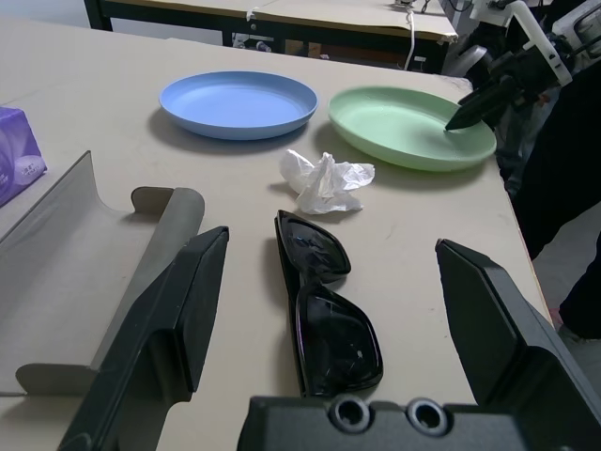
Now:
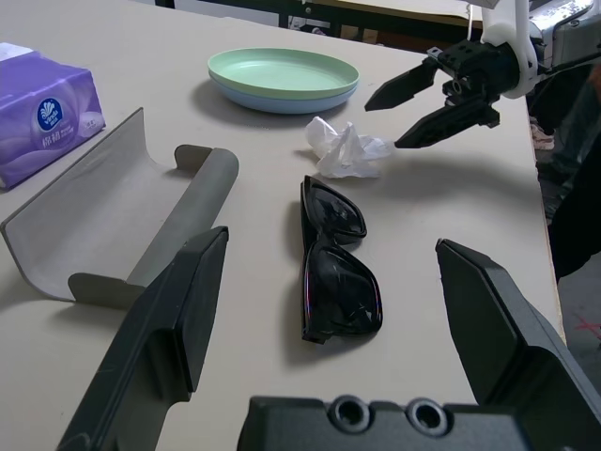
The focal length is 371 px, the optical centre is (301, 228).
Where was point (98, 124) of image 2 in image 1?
[37, 169]
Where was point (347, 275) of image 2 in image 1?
[339, 318]
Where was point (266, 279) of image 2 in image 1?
[251, 333]
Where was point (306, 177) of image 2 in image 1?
[280, 211]
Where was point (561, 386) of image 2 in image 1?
on the gripper
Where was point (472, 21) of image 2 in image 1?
[415, 31]
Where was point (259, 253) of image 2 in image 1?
[239, 302]
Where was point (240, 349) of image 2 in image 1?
[234, 424]
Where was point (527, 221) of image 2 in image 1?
[504, 234]
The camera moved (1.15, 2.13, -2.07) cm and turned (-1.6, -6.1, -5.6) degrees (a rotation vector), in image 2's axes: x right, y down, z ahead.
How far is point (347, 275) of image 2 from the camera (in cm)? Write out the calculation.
Match in image 1: (339, 318)
Lens distortion: small
Without the rotation = (339, 318) rotated by (1.6, 6.1, 5.6) degrees = (370, 314)
Disparity in y = 314 - 275 = 39 px
Pixels from centre = 314 - 228 = 86 px
Depth = (focal length * move down - pixels from centre * move ahead) / disparity = (371 * 2.13 - 86 * (-2.07)) / 39 = (790.23 - (-178.02)) / 39 = 968.25 / 39 = 24.8 cm
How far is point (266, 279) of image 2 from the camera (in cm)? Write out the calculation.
Match in image 1: (251, 333)
Lens distortion: small
Without the rotation = (251, 333) rotated by (1.6, 6.1, 5.6) degrees = (282, 318)
Disparity in y = 318 - 279 = 39 px
Pixels from centre = 318 - 228 = 90 px
Depth = (focal length * move down - pixels from centre * move ahead) / disparity = (371 * 2.13 - 90 * (-2.07)) / 39 = (790.23 - (-186.3)) / 39 = 976.53 / 39 = 25.0 cm
